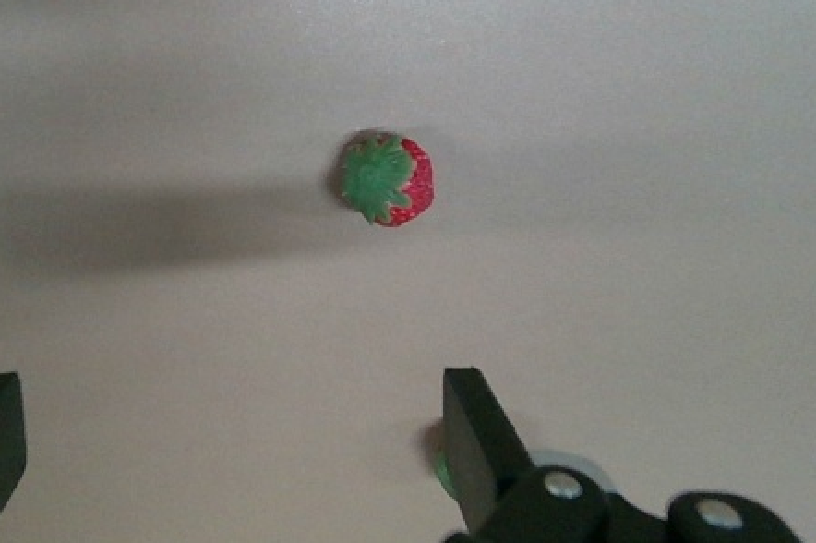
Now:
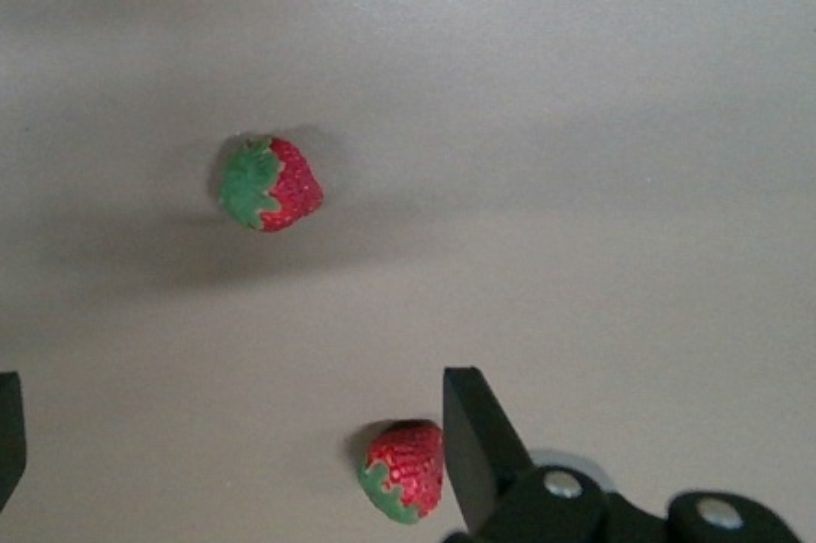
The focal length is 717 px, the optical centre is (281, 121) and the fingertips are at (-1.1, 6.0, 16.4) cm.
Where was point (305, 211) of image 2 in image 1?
[425, 207]
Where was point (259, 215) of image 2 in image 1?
[388, 210]
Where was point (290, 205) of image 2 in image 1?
[418, 202]
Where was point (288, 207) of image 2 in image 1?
[417, 204]
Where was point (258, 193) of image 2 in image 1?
[390, 189]
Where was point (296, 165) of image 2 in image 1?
[424, 163]
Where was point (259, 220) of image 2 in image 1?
[388, 215]
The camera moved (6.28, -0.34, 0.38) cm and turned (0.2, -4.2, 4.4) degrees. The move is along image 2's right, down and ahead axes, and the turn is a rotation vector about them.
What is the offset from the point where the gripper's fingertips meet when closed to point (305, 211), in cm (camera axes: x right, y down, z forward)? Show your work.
Same point in image 1: (425, 207)
Lens distortion: small
Corrected for the turn = (425, 207) rotated by (-0.2, 4.2, -4.4) degrees = (487, 198)
Shift in x = 487 − 305 = 182 px
Pixels from centre = 487 − 281 = 206 px
Depth = (focal length × move right − pixels from centre × move ahead) / shift = (717 × 6.28 − 206 × 0.38) / 182 = (4502.76 − 78.28) / 182 = 4424.48 / 182 = 24.3 cm
Right of the camera = (x − centre x) × depth / focal length = (305 − 281) × 24.3 / 717 = 0.8 cm
Down from the camera = (y − centre y) × depth / focal length = (211 − 121) × 24.3 / 717 = 3.1 cm
From the fingertips = (right, down, depth) − fingertips = (0.8, 3.1, 24.3) − (-1.1, 6.0, 16.4) = (1.9, -2.9, 7.9) cm
Would closing now pinch that exact spot? no
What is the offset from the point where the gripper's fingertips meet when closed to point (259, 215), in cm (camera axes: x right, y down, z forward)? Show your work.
Same point in image 1: (388, 210)
Lens distortion: small
Corrected for the turn = (388, 210) rotated by (-0.2, 4.2, -4.4) degrees = (449, 203)
Shift in x = 449 − 259 = 190 px
Pixels from centre = 449 − 281 = 168 px
Depth = (focal length × move right − pixels from centre × move ahead) / shift = (717 × 6.28 − 168 × 0.38) / 190 = (4502.76 − 63.84) / 190 = 4438.92 / 190 = 23.4 cm
Right of the camera = (x − centre x) × depth / focal length = (259 − 281) × 23.4 / 717 = -0.7 cm
Down from the camera = (y − centre y) × depth / focal length = (215 − 121) × 23.4 / 717 = 3.1 cm
From the fingertips = (right, down, depth) − fingertips = (-0.7, 3.1, 23.4) − (-1.1, 6.0, 16.4) = (0.4, -2.9, 7.0) cm
Would closing now pinch that exact spot? no
